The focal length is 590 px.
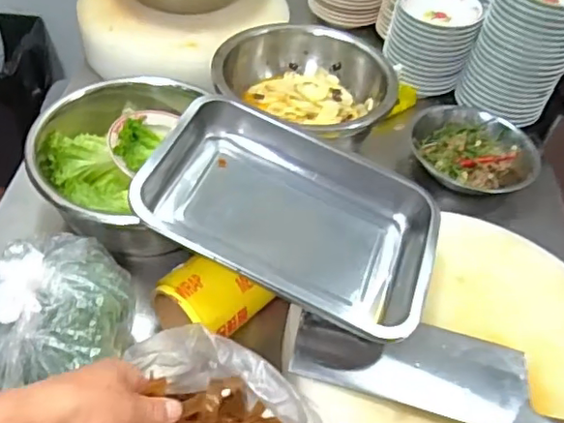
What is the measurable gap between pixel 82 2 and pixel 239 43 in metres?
0.303

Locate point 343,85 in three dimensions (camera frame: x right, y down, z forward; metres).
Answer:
(0.094, -0.194, 0.902)

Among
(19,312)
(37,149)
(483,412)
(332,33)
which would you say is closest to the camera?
(19,312)

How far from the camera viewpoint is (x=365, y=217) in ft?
2.253

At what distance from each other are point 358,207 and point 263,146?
0.132m

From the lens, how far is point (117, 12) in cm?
92.7

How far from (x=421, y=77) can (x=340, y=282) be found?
1.439 feet

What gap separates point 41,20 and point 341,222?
117.6 cm

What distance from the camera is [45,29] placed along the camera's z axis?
148.9 cm

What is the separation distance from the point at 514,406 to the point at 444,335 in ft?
0.280

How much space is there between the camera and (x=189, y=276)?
61.5 cm

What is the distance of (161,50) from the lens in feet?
2.928

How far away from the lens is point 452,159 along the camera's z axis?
0.858 m

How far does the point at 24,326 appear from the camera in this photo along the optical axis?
0.484 m

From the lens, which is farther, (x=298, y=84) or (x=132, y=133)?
(x=298, y=84)

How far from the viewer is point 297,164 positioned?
2.302 ft

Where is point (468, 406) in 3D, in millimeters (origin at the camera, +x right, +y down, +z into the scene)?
(176, 183, 590)

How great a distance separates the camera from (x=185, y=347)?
516 millimetres

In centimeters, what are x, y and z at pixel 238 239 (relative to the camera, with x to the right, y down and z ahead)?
(-4.7, 2.9, 63.2)

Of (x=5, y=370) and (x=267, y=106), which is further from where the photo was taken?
(x=267, y=106)

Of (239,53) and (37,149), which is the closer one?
(37,149)

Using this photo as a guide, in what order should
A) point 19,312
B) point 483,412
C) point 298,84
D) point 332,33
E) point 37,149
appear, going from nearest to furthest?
point 19,312
point 483,412
point 37,149
point 332,33
point 298,84

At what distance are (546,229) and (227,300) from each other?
47.2 cm
